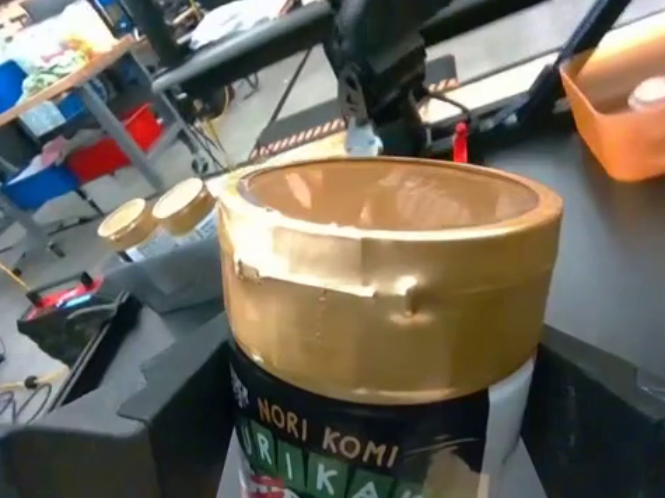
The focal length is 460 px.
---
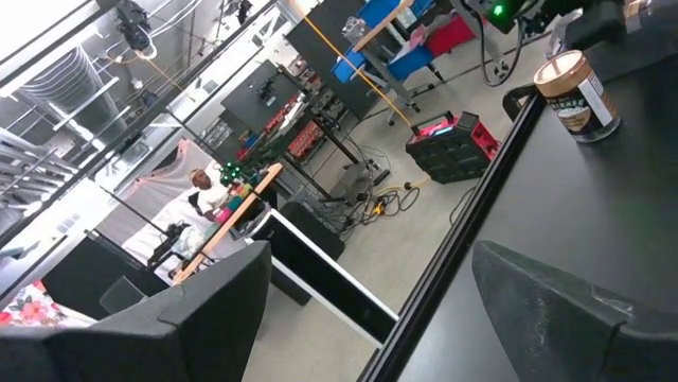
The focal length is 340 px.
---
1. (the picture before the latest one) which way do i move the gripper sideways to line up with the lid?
left
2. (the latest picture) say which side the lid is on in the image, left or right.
right
